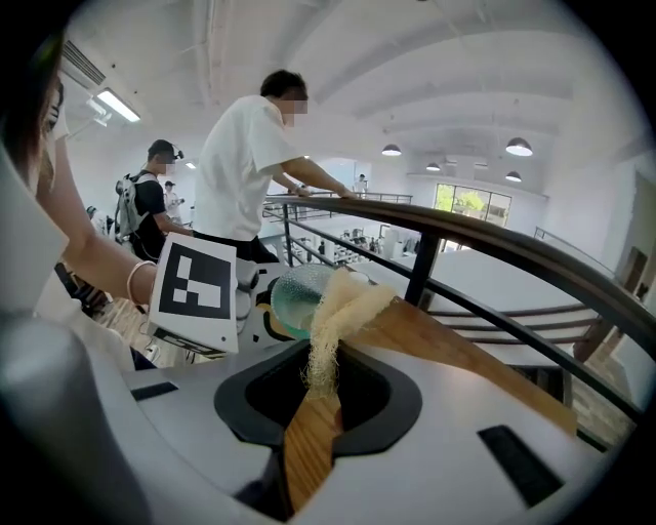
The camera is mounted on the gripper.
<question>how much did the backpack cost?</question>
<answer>can't tell from the photo</answer>
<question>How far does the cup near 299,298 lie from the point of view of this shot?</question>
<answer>about 6.7 inches</answer>
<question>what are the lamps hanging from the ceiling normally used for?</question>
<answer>lighting up the room</answer>
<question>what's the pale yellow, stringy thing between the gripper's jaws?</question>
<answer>it looks like a piece of loofah or a fibrous scrubber.</answer>
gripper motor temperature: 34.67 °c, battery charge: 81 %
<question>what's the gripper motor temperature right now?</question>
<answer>the gripper motor is at 34.67 °c.</answer>
